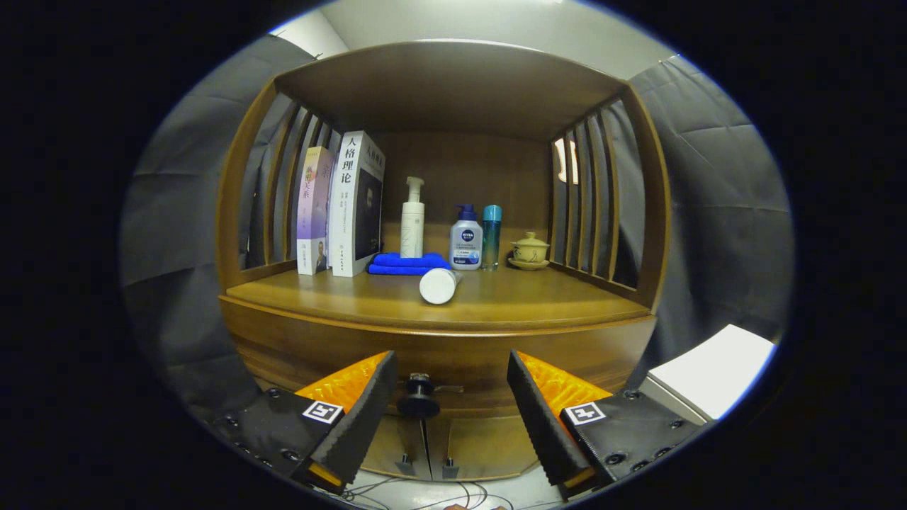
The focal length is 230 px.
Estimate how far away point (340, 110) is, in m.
0.322
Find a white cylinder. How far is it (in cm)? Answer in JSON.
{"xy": [439, 280], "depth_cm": 23.2}
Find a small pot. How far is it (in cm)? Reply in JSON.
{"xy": [530, 250], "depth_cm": 42.4}
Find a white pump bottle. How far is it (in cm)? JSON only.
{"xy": [414, 207], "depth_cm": 40.9}
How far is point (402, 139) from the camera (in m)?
0.468
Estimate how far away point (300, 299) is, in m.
0.208
